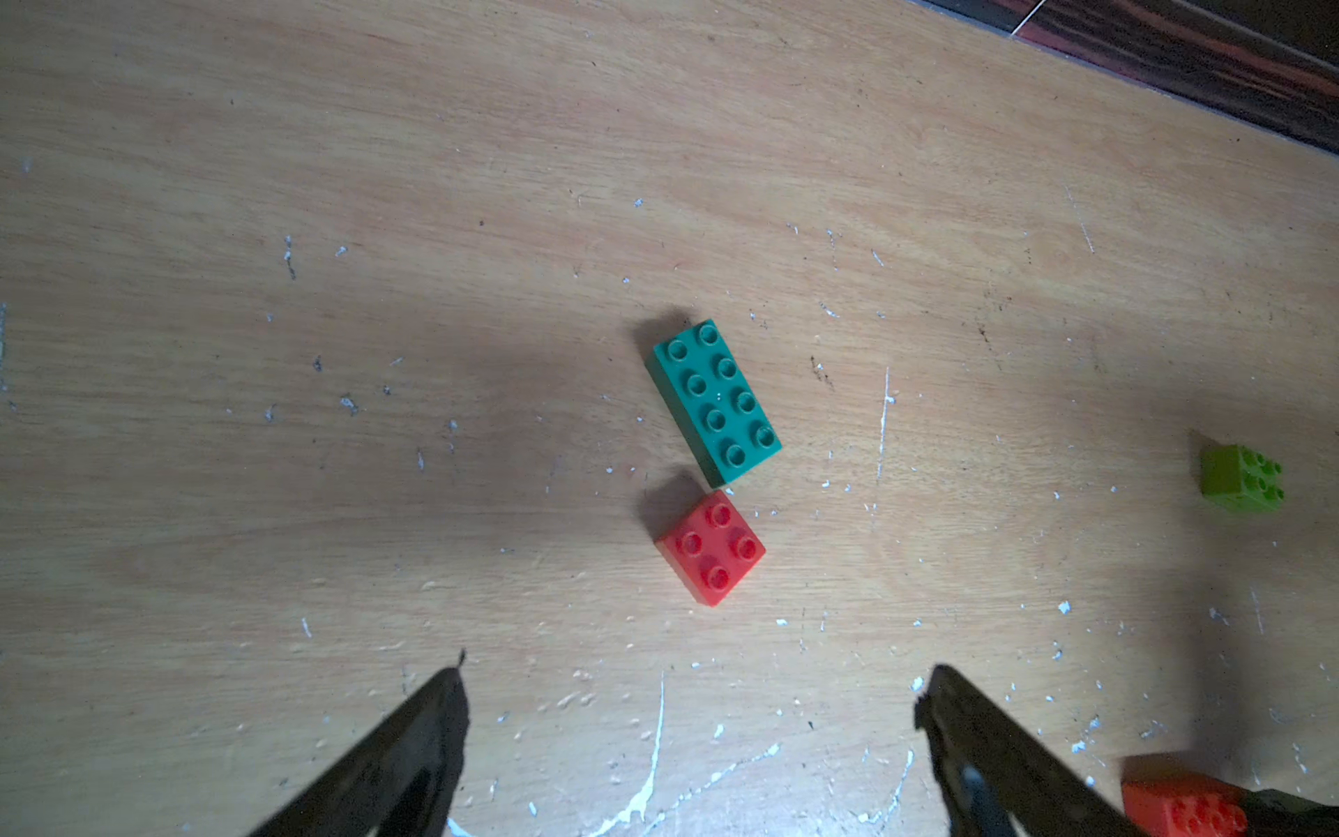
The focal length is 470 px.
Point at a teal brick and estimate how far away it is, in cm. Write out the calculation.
Pixel: (718, 413)
Edges: (676, 335), (748, 470)
Span in the image = sqrt((748 - 676)^2 + (470 - 335)^2) = 153 px
Physical span ≈ 6.3 cm
Depth = focal length * physical span / span in the image = 470 * 6.3 / 153 = 19.4 cm
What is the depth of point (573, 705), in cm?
18.0
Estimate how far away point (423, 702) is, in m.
0.08
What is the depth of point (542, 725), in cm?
17.6
